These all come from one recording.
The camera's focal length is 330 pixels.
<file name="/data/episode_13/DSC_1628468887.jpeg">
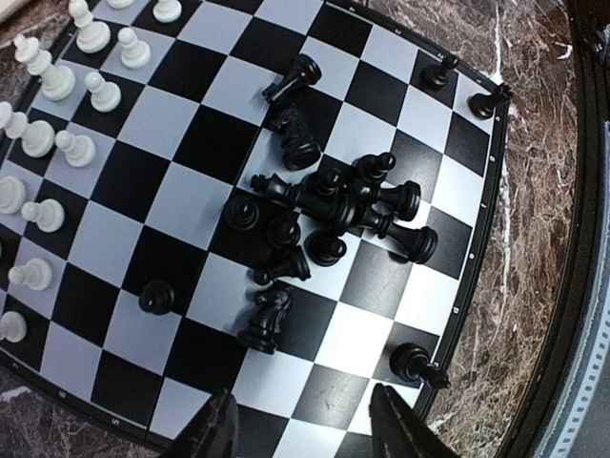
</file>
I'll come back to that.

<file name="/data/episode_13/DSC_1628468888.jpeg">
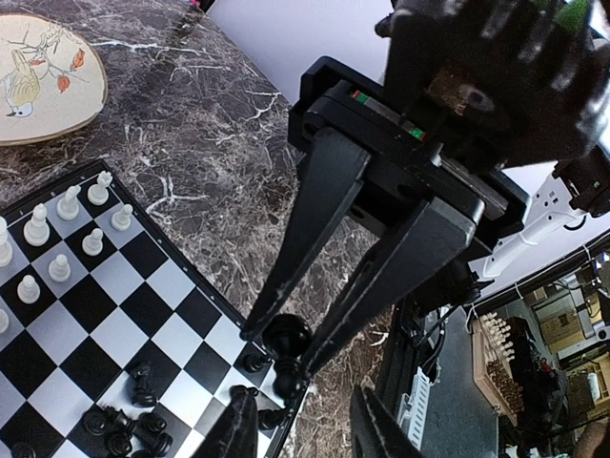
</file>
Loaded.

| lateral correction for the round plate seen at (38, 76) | left |
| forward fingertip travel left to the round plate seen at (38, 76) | 20.9 cm |
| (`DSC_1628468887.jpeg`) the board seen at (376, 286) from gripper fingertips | 7.6 cm |
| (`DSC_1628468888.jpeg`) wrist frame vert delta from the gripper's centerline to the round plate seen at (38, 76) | 13.3 cm up |
